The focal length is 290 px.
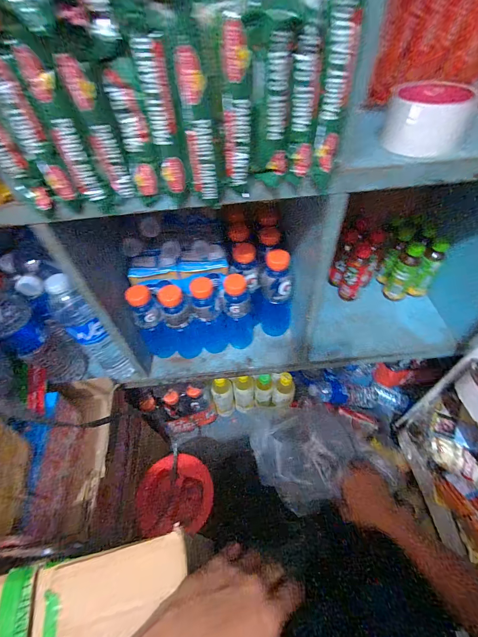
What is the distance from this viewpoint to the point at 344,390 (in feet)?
2.698

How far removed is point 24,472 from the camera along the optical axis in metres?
0.401

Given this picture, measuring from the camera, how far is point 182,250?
52.8cm

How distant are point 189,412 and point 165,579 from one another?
1.772 feet

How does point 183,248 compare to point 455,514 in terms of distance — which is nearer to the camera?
point 183,248

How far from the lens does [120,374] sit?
0.601 m

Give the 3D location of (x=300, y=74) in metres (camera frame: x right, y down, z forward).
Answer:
(0.049, -0.196, 0.229)

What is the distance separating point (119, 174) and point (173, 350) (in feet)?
1.360

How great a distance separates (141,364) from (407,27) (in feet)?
2.167

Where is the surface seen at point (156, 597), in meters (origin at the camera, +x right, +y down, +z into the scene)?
(-0.074, 0.250, 0.255)

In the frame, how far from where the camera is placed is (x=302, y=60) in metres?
0.222

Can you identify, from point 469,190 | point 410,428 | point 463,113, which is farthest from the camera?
point 410,428

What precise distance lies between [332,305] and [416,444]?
400mm

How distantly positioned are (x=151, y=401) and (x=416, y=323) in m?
0.669

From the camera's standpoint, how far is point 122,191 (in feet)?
0.957

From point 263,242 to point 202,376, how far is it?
0.305 m

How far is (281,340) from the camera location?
2.132 feet

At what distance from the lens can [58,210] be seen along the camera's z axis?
11.87 inches

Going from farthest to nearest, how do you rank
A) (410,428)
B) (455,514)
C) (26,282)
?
(410,428) > (455,514) > (26,282)

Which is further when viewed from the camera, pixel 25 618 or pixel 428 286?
pixel 428 286

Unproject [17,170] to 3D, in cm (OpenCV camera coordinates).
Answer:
(-20.2, -13.5, 26.0)

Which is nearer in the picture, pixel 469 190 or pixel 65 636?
pixel 65 636

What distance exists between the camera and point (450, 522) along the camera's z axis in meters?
0.606
